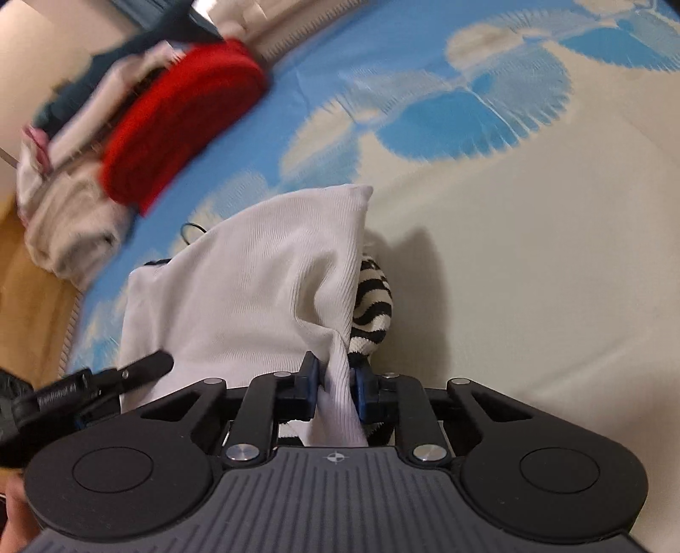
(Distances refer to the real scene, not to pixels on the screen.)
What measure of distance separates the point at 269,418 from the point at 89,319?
45.46 inches

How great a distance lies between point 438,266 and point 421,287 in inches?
0.85

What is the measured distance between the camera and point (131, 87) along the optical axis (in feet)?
2.081

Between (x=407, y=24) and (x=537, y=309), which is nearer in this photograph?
(x=537, y=309)

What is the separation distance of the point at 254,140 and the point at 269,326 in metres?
0.548

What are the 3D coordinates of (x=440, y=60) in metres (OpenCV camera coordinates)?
(0.149, -0.326, 0.360)

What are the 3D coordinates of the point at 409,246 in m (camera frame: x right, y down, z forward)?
(0.059, -0.032, 0.259)

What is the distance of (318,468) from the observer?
0.053 metres

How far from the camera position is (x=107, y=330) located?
669 millimetres

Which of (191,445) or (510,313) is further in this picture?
(510,313)

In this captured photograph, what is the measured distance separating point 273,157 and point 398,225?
31.6 centimetres

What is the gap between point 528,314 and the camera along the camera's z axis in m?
0.178

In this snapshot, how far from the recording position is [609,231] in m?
0.159

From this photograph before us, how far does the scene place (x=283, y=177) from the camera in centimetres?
43.9

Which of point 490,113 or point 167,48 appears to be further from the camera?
point 167,48

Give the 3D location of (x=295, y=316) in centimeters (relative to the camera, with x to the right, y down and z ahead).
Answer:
(-2.1, 1.5, 15.5)

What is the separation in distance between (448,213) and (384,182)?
0.088 meters

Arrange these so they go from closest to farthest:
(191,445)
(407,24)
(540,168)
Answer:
(191,445) → (540,168) → (407,24)

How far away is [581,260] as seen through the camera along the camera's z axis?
0.549 feet

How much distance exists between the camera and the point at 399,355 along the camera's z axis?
0.722ft

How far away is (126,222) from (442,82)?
990 mm

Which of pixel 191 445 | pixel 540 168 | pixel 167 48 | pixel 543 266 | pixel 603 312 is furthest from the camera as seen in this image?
pixel 167 48

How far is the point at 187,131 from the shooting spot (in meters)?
0.716
